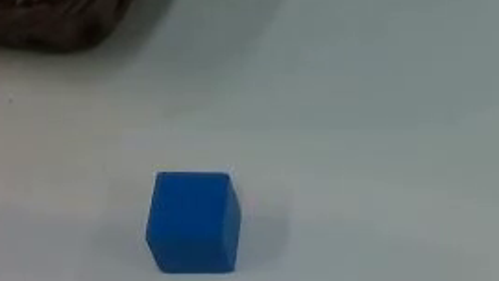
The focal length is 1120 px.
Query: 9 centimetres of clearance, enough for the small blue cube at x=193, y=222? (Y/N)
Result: Y
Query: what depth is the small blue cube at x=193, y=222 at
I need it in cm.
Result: approx. 43.1 centimetres
